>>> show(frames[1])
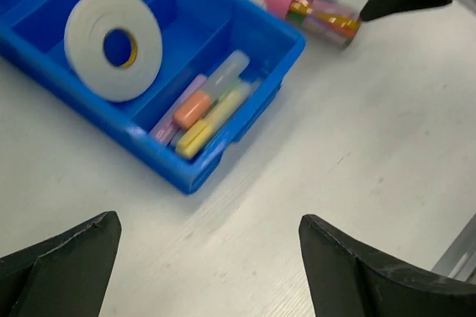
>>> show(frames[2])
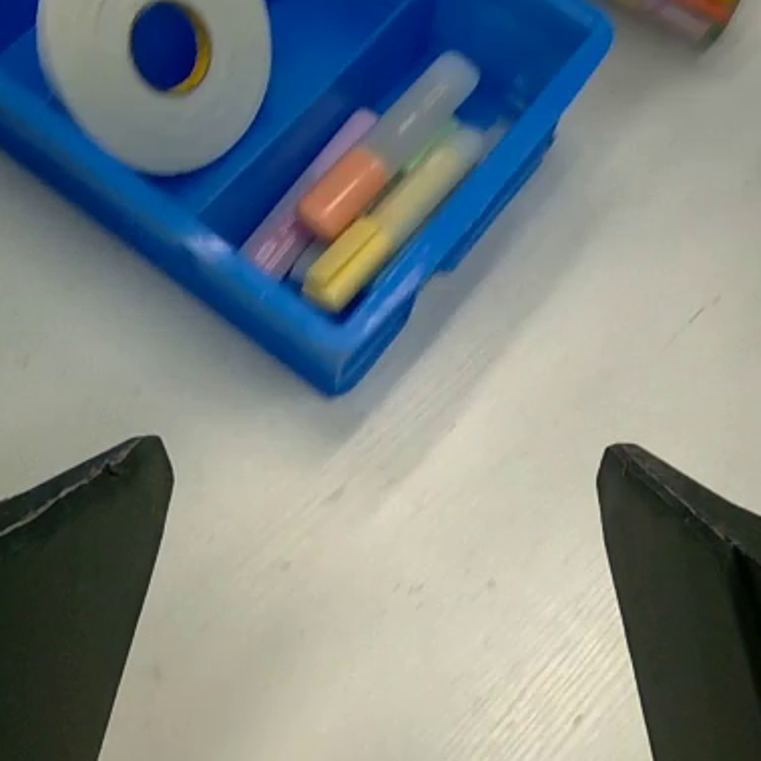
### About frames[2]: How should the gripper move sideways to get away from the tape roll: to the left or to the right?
right

